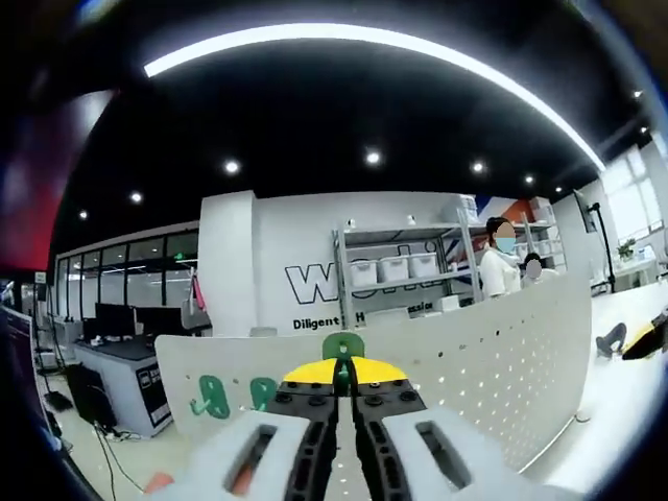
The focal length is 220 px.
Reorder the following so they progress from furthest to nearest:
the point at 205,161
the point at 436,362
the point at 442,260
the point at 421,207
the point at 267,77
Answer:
the point at 421,207 > the point at 442,260 > the point at 205,161 > the point at 267,77 > the point at 436,362

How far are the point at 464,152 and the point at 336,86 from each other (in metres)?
2.005

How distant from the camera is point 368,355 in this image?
0.165 metres

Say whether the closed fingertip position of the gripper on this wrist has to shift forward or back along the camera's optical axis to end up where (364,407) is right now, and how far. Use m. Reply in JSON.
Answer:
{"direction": "back", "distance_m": 0.064}

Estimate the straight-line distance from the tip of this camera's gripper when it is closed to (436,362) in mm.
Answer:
110

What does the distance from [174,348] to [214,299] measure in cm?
238.2

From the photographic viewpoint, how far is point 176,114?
1392 millimetres

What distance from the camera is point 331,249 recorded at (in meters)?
2.703

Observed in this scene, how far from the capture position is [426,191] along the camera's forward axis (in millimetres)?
3135

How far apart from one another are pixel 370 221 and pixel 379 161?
0.811m

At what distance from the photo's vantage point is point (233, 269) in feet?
7.349

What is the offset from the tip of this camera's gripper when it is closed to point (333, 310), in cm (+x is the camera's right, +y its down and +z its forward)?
(-7.3, 60.0, 241.6)

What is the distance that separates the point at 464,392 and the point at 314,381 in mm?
180

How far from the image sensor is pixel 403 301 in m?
2.665

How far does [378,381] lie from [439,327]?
12.3cm

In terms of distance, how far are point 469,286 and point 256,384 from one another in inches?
126.74

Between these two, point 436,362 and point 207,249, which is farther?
point 207,249

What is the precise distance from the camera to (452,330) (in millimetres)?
176

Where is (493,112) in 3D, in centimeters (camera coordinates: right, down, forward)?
(187.4, -174.7, 177.3)

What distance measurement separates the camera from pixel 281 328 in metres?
2.416

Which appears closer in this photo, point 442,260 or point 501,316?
point 501,316

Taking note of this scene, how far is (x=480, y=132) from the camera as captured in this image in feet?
6.964

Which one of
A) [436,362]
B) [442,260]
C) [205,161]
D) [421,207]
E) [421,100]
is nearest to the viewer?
[436,362]

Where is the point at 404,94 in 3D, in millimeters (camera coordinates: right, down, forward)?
(647, -1609, 1712)

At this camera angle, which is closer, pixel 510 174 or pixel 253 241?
pixel 253 241

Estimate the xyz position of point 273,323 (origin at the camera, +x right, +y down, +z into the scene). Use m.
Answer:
(-0.770, 0.793, 2.416)

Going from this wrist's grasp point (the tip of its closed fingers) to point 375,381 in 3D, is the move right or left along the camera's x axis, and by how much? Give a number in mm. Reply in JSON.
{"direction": "right", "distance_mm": 17}
